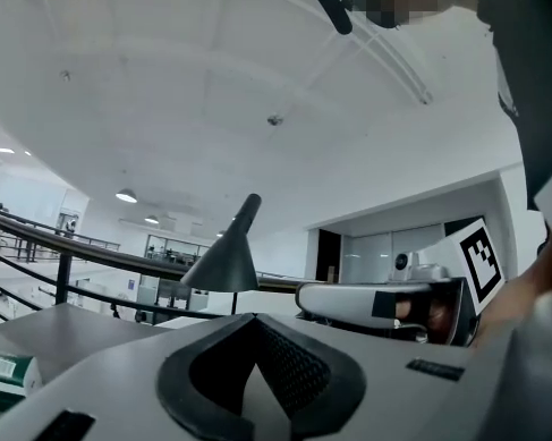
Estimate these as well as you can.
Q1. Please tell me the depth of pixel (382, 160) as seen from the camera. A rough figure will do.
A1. 2.5 m.

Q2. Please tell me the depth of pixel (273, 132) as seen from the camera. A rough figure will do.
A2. 3.2 m.

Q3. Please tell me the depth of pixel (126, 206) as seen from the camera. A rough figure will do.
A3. 5.1 m.

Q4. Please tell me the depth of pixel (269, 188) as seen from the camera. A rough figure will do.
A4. 5.2 m.

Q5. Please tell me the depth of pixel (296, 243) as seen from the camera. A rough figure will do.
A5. 4.6 m.

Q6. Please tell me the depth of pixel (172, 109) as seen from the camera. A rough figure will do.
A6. 2.6 m.

